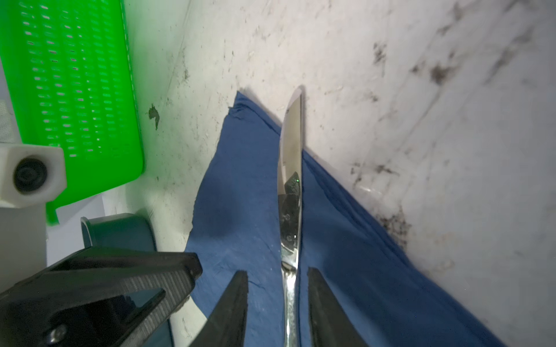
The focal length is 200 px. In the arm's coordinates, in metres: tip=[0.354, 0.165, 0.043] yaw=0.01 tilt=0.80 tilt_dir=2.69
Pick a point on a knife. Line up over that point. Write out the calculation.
Knife: pixel (290, 186)
Spot straight below the gripper: (296, 260)
Gap right in the picture: about -0.004 m
Gap up in the picture: about 0.039 m
Picture right, in the arm's axes = (cos(yaw), sin(yaw)) = (cos(0.01), sin(0.01)) = (1.000, 0.010)
Picture up, in the arm's axes = (-sin(yaw), cos(yaw)) = (-0.010, 1.000)
Move = gap right * picture right + gap up * picture up = -0.004 * (1.000, 0.010) + 0.039 * (-0.010, 1.000) = (-0.004, 0.039) m
New position = tip + move = (0.354, 0.165) + (-0.004, 0.039) = (0.350, 0.204) m
Distance to move = sqrt((-0.004)^2 + 0.039^2) = 0.039 m
Already lined up (within 0.02 m)? 0.039 >= 0.02, so no
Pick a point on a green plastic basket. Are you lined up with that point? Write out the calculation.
Green plastic basket: pixel (64, 55)
Spot straight below the gripper: (296, 260)
Gap right in the picture: about -0.235 m
Gap up in the picture: about 0.140 m
Picture right, in the arm's axes = (cos(yaw), sin(yaw)) = (cos(0.01), sin(0.01)) = (1.000, 0.010)
Picture up, in the arm's axes = (-sin(yaw), cos(yaw)) = (-0.010, 1.000)
Move = gap right * picture right + gap up * picture up = -0.235 * (1.000, 0.010) + 0.140 * (-0.010, 1.000) = (-0.236, 0.138) m
New position = tip + move = (0.354, 0.165) + (-0.236, 0.138) = (0.118, 0.303) m
Distance to move = sqrt((-0.236)^2 + 0.138^2) = 0.273 m
Lined up (within 0.02 m)? 0.273 >= 0.02, so no
